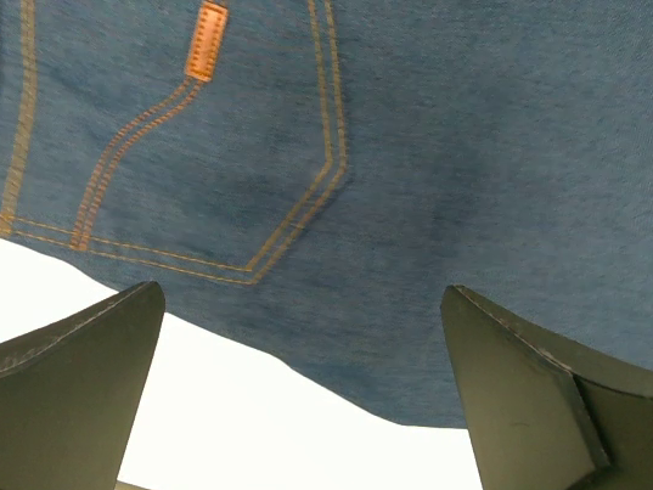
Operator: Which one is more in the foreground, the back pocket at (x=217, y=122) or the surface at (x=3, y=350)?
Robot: the surface at (x=3, y=350)
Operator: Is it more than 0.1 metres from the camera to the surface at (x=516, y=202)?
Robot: Yes.
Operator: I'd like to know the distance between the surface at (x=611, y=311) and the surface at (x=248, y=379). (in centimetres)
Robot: Just about 19.0 centimetres.
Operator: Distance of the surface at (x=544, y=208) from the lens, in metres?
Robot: Roughly 0.219 metres.
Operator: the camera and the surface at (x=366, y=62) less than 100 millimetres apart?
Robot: No.
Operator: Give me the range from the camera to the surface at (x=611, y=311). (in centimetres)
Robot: I'd say 23.3 centimetres.
